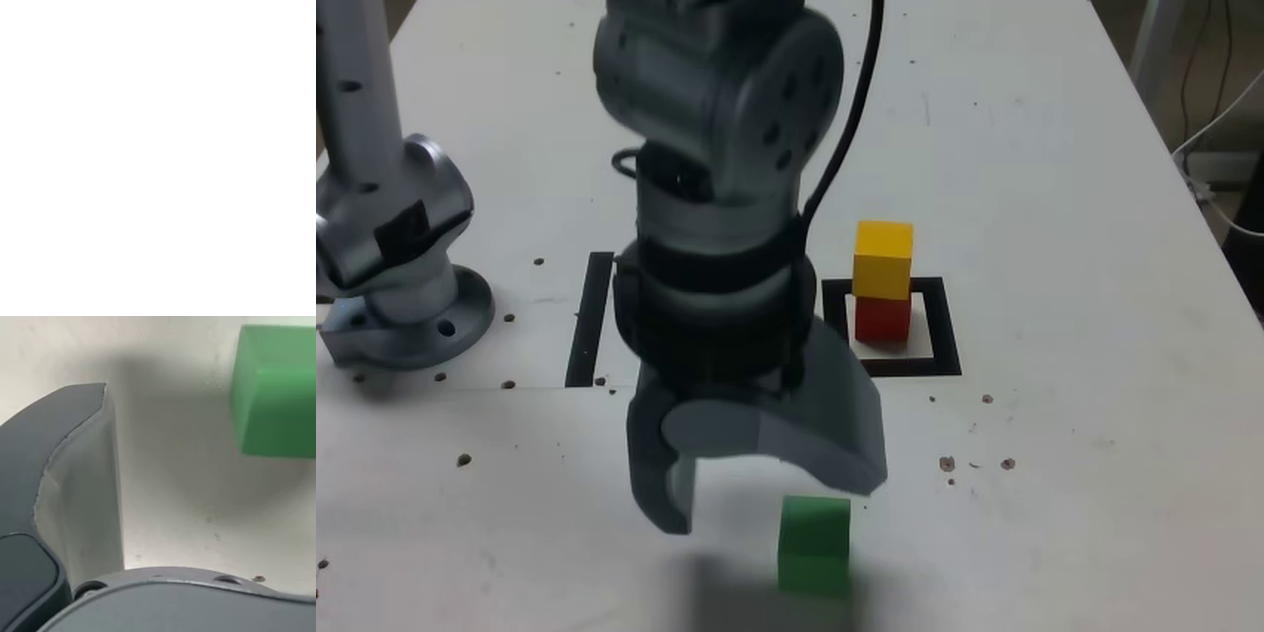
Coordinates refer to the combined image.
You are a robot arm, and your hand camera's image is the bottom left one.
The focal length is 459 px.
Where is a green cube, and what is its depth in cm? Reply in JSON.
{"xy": [298, 390], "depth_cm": 16.1}
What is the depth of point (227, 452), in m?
0.230
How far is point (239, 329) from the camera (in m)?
0.192
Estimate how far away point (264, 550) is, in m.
0.269
